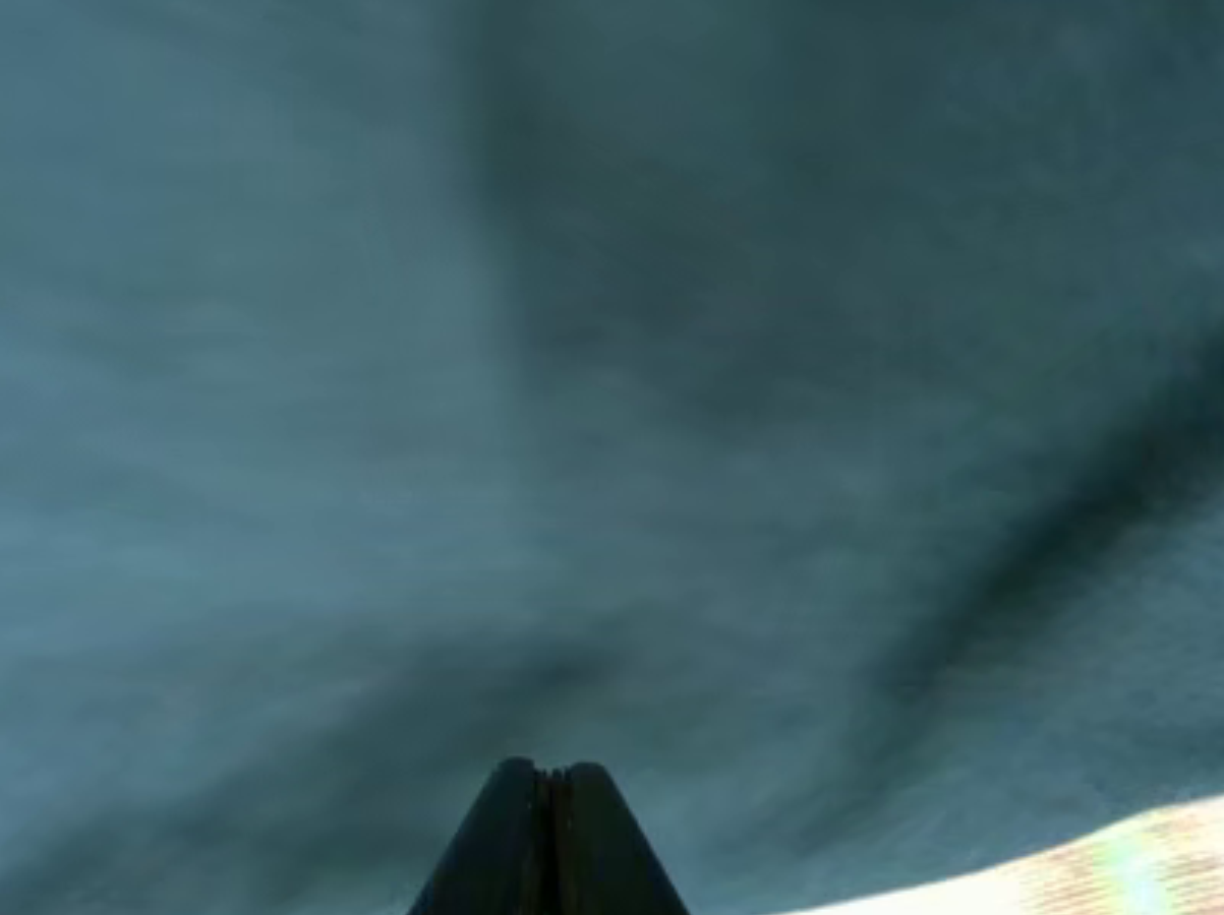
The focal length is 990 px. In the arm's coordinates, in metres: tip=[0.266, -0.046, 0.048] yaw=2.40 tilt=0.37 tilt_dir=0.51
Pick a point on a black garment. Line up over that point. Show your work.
Black garment: pixel (734, 349)
Where the gripper would land: (598, 428)
Offset right in the image ≈ 0.016 m
Offset up in the image ≈ 0.016 m
Image right, in the arm's axes = (cos(yaw), sin(yaw)) = (cos(2.40), sin(2.40)) = (-0.737, 0.675)
Image up, in the arm's axes = (-sin(yaw), cos(yaw)) = (-0.675, -0.737)
Move = offset right × image right + offset up × image up = 0.016 × (-0.737, 0.675) + 0.016 × (-0.675, -0.737) = (-0.023, -0.001) m
New position = tip + move = (0.266, -0.046) + (-0.023, -0.001) = (0.243, -0.047) m
Length of the move = √((-0.023)² + (-0.001)²) = 0.023 m
Already lined up (within 0.02 m)? 0.023 ≥ 0.02, so no
